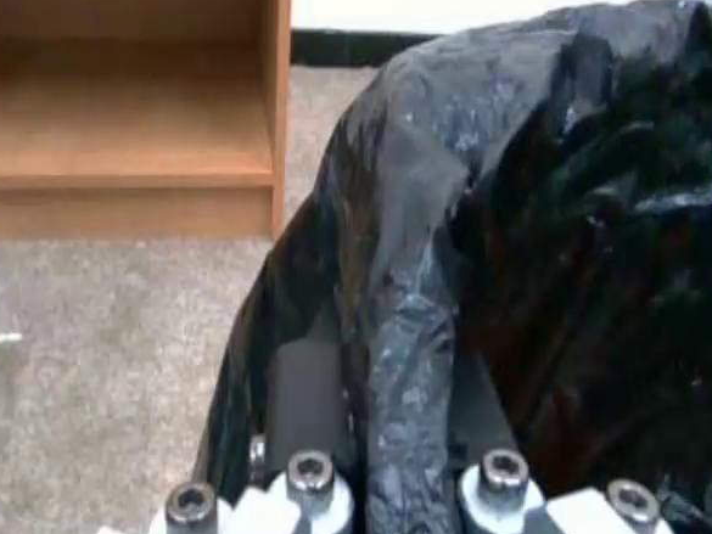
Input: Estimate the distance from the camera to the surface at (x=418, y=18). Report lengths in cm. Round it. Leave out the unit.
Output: 105
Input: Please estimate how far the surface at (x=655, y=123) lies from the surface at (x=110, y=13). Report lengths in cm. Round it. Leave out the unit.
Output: 83
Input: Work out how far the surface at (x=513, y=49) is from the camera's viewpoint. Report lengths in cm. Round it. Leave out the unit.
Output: 15
